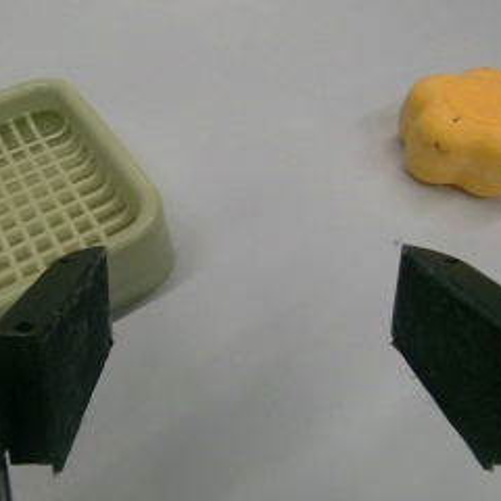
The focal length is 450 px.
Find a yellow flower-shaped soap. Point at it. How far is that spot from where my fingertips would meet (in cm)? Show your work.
Where the fingertips would meet: pixel (243, 280), depth ≈ 11.4 cm
Yellow flower-shaped soap: pixel (476, 122), depth ≈ 18.9 cm
Forward = object depth - fingertip depth = 18.9 - 11.4 = 7.5 cm
Right of the fingertips ≈ 10.5 cm
Down from the fingertips ≈ -6.2 cm
Total distance = √(forward² + right² + down²) = √(7.5² + 10.5² + (-6.2)²) = 14.3 cm
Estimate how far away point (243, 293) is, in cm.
18.2
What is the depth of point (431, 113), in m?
0.20
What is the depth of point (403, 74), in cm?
27.0
